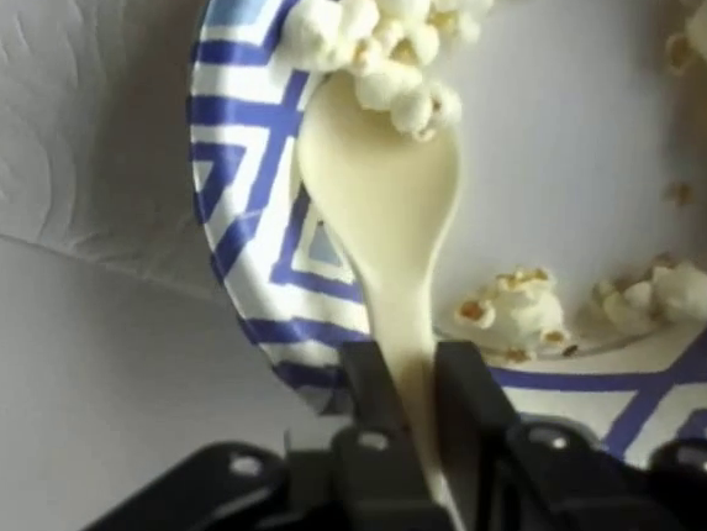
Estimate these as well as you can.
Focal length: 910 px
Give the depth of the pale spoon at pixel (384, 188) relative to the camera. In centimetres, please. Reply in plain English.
From where the picture was taken, the pale spoon at pixel (384, 188) is about 18.6 cm away.

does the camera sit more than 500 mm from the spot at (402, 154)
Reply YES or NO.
NO

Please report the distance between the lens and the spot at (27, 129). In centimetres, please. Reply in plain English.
The spot at (27, 129) sits 21.2 cm from the camera.

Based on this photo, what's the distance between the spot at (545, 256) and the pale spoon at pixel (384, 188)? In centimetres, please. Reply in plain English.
The distance from the spot at (545, 256) to the pale spoon at pixel (384, 188) is 4.7 cm.

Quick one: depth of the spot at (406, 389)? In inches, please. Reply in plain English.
The estimated depth of the spot at (406, 389) from the camera is 6.6 in.

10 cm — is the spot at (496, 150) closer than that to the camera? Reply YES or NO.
NO

